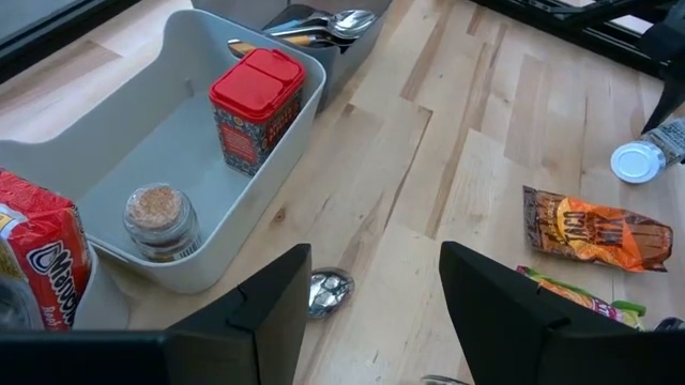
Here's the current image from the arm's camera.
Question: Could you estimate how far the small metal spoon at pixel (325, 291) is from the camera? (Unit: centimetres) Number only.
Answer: 25.5

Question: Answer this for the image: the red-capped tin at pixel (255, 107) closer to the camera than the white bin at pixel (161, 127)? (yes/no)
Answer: yes

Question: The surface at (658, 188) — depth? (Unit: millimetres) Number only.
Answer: 392

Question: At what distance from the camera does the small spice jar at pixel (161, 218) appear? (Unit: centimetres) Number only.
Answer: 20.1

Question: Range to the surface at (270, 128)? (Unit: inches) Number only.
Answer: 9.8

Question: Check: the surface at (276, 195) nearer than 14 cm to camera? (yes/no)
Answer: no

